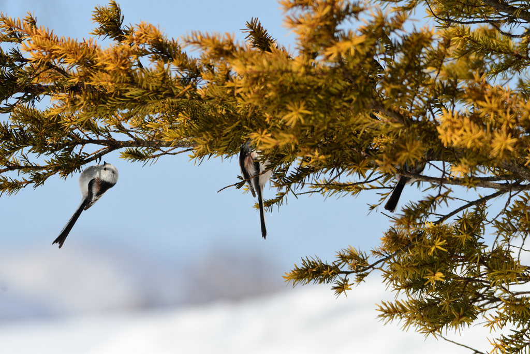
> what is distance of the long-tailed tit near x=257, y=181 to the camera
70.2 centimetres
